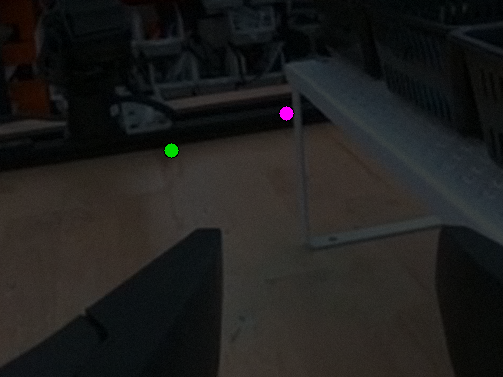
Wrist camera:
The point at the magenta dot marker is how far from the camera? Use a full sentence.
The distance between the lens and the point at the magenta dot marker is 77.6 centimeters.

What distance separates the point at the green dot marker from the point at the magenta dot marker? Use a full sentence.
The point at the green dot marker and the point at the magenta dot marker sit about 13.6 centimeters from each other.

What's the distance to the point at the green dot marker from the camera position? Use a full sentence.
Looking through the camera, the point at the green dot marker is about 74.8 centimeters away.

